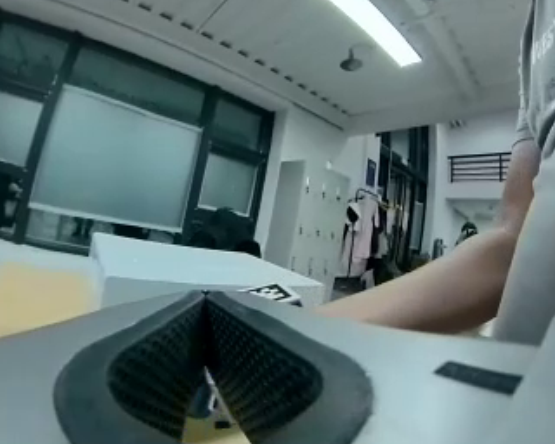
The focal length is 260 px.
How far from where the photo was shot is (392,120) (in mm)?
3535

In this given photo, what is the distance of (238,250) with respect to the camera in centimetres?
168.2

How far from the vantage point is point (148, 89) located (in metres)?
2.432

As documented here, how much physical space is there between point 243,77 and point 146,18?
1.276m

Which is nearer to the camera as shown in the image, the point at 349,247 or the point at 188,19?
the point at 188,19

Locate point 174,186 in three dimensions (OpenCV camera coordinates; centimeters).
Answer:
(-114.6, -37.8, 276.8)

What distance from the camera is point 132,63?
87.57 inches

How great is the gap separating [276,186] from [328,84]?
149.3 cm

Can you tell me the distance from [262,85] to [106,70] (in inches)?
72.91

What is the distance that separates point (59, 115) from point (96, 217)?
112.4 cm

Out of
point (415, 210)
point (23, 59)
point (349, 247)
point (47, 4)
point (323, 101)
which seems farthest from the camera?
point (415, 210)

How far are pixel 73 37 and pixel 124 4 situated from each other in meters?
0.671

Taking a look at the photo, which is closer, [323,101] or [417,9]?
[417,9]

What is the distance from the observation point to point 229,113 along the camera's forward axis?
316.8 cm

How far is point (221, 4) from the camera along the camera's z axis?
1798mm

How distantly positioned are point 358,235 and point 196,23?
3.592m

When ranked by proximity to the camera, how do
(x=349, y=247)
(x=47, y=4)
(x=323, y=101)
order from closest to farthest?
(x=47, y=4) < (x=323, y=101) < (x=349, y=247)

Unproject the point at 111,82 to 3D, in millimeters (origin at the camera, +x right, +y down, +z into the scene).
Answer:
(-1728, -1467, 2143)

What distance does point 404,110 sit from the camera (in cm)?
337.5

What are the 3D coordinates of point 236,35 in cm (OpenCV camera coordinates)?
(-33.4, -191.0, 225.5)

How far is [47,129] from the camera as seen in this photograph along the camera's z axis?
1728mm

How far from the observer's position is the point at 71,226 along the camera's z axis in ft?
6.948

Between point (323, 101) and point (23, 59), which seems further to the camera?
point (323, 101)
